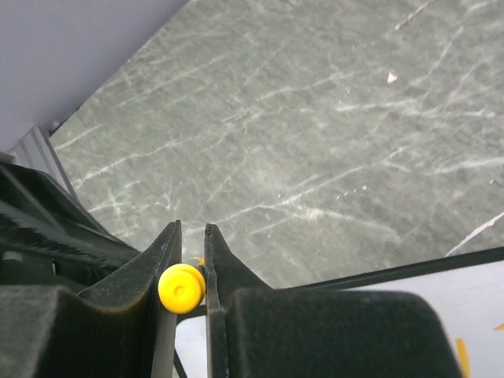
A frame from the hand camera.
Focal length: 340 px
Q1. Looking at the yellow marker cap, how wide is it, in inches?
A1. ~0.5 in.

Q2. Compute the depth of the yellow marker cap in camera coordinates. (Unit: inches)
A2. ~3.3 in.

